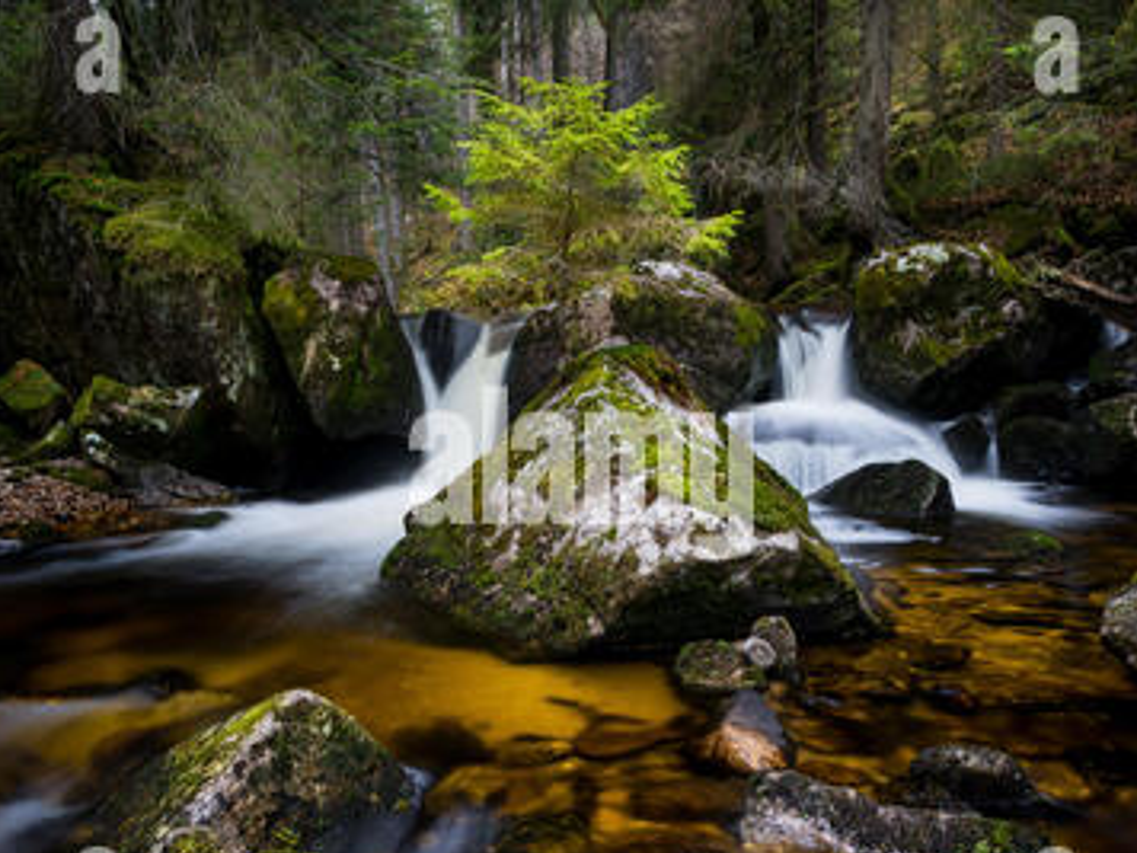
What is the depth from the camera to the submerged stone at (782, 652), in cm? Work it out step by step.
Edge pixels: (760, 616), (799, 678)
Physical size parallel to the image plane ≈ 38.1 cm
Apparent size = √((799 - 760)² + (678 - 616)²) = 73 px
Focal length ≈ 680 px
Depth = focal length × physical size / apparent size = 680 × 38.1 / 73 = 354.9 cm
